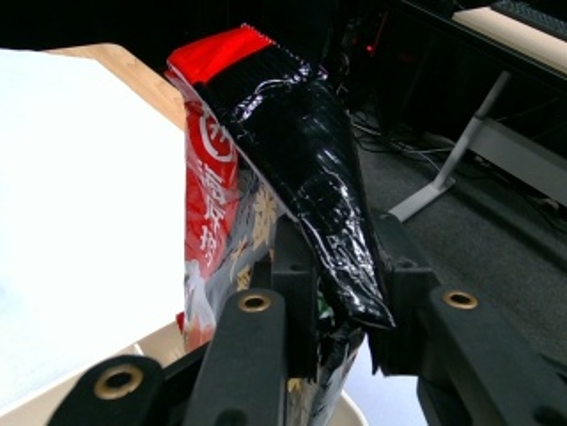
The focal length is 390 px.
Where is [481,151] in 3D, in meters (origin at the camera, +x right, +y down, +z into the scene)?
(0.808, -0.250, 1.528)

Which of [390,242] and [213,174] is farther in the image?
[213,174]

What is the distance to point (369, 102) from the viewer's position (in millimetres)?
2127

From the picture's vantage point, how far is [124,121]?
0.490 meters

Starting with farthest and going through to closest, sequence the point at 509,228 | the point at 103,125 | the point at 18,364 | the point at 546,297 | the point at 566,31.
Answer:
the point at 509,228, the point at 546,297, the point at 566,31, the point at 103,125, the point at 18,364

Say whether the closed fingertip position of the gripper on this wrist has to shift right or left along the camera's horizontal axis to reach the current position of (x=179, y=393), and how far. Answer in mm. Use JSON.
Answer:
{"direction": "left", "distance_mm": 32}

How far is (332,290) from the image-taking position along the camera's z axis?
0.255 ft

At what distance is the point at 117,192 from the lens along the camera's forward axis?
0.404 metres

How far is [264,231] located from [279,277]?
37 millimetres

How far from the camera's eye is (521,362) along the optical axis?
54mm

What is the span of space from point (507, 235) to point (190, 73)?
1.790m

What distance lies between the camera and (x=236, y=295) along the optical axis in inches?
2.90

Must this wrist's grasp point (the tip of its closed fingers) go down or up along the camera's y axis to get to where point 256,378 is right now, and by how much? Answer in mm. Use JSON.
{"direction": "down", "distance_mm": 17}

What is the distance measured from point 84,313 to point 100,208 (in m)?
0.116

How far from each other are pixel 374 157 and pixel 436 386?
1.830 m

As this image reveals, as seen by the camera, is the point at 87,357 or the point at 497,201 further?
the point at 497,201

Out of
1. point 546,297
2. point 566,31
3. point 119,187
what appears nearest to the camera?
point 119,187

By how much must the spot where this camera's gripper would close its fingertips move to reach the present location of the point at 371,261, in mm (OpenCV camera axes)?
(4, 4, -32)

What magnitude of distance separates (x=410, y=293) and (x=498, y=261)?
1.626 m

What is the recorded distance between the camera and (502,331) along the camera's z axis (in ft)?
0.199

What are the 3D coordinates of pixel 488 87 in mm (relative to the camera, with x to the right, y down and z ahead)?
(935, -571, 1703)

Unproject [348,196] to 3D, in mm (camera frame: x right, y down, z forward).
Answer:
(15, -4, 85)

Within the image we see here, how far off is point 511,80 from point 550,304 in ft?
2.817

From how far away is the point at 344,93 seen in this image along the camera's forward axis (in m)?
1.962

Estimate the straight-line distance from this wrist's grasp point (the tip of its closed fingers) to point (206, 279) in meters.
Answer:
0.085

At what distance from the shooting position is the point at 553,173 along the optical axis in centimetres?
138.6

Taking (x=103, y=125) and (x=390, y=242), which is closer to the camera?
(x=390, y=242)
